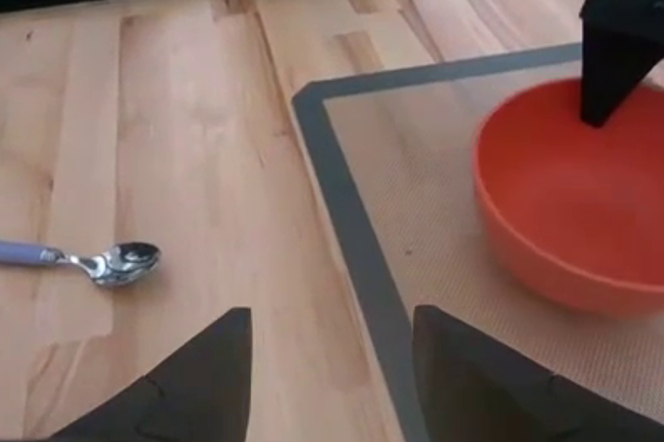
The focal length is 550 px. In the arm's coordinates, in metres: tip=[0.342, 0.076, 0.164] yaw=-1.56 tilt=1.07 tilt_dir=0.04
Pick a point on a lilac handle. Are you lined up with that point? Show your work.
Lilac handle: at (51, 255)
Spot straight below the gripper: below the picture
Gap right in the picture ≈ -0.172 m
Gap up in the picture ≈ 0.161 m
Picture right, in the arm's axes = (cos(yaw), sin(yaw)) = (cos(-1.56), sin(-1.56)) = (0.011, -1.000)
Picture up, in the arm's axes = (-sin(yaw), cos(yaw)) = (1.000, 0.011)
Move = gap right × picture right + gap up × picture up = -0.172 × (0.011, -1.000) + 0.161 × (1.000, 0.011) = (0.159, 0.174) m
New position = tip + move = (0.342, 0.076) + (0.159, 0.174) = (0.501, 0.250) m
Distance to move = √(0.159² + 0.174²) = 0.236 m
Lined up (within 0.02 m)? 0.236 ≥ 0.02, so no
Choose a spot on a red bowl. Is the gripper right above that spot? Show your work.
Red bowl: at (634, 198)
Spot straight below the gripper: below the picture
Gap right in the picture ≈ 0.197 m
Gap up in the picture ≈ 0.182 m
Picture right, in the arm's axes = (cos(yaw), sin(yaw)) = (cos(-1.56), sin(-1.56)) = (0.011, -1.000)
Picture up, in the arm's axes = (-sin(yaw), cos(yaw)) = (1.000, 0.011)
Move = gap right × picture right + gap up × picture up = 0.197 × (0.011, -1.000) + 0.182 × (1.000, 0.011) = (0.184, -0.195) m
New position = tip + move = (0.342, 0.076) + (0.184, -0.195) = (0.526, -0.119) m
Distance to move = √(0.184² + (-0.195)²) = 0.268 m
Lined up (within 0.02 m)? 0.268 ≥ 0.02, so no
